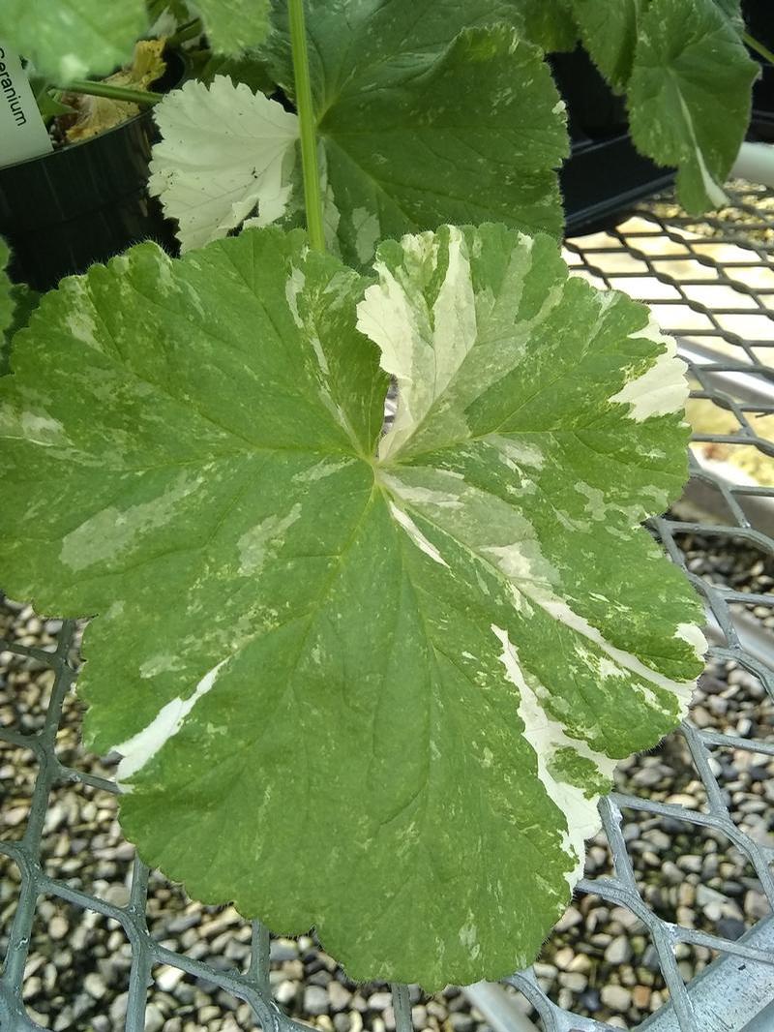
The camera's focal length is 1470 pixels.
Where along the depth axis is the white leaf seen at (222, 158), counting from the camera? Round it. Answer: The camera is 38 cm from the white leaf seen at (222, 158).
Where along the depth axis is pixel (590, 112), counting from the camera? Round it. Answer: The camera is 55 cm from pixel (590, 112).
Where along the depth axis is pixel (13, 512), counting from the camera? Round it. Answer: The camera is 32 cm from pixel (13, 512).
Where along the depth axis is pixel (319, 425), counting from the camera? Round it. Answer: The camera is 33 cm from pixel (319, 425).
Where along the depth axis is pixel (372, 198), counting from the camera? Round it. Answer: The camera is 39 cm from pixel (372, 198).
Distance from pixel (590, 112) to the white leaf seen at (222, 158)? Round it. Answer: approx 21 cm
